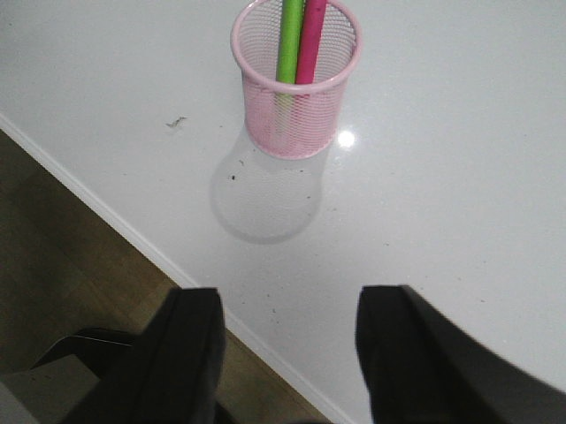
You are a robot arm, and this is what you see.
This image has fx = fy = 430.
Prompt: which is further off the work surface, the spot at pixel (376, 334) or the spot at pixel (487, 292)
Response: It's the spot at pixel (376, 334).

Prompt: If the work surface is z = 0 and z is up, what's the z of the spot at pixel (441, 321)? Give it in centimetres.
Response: Its height is 23.5 cm.

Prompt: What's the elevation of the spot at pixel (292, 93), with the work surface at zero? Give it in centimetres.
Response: It's 9.5 cm up.

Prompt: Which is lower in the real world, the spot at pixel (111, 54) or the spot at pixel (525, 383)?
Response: The spot at pixel (111, 54) is lower.

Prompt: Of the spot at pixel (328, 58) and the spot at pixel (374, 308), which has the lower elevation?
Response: It's the spot at pixel (328, 58).

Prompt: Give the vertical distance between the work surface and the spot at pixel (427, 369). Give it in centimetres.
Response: It's 24.0 cm up.

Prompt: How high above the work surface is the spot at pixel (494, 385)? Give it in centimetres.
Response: It's 25.0 cm up.

